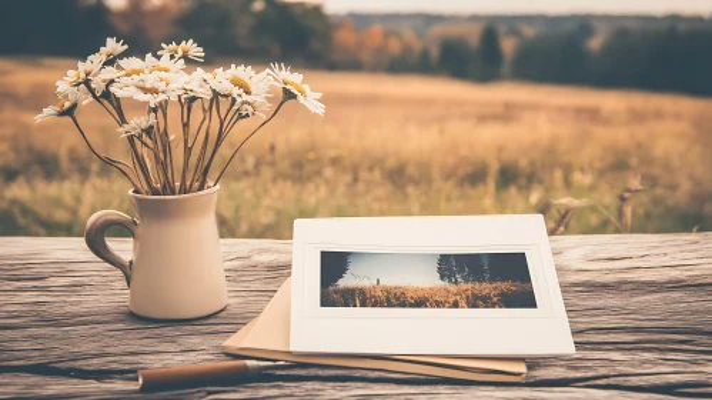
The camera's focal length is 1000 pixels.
distance the framed photograph near column 427, row 286 to the daisy bouquet near column 193, row 100 (cm):
19.6
the spot at column 164, row 233 range from camera (cm):
65.2
measured distance the tan envelope near column 277, row 347 to the spot at column 219, row 89 (cm):
16.6
the tan envelope depth from viewpoint (cm):
62.1
the daisy bouquet depth estimate (cm):
63.7
the cream ceramic pitcher observed depth (cm):
65.3
sensor-to-framed photograph distance (cm):
66.8
distance camera to the spot at column 277, row 340 (cm):
63.0
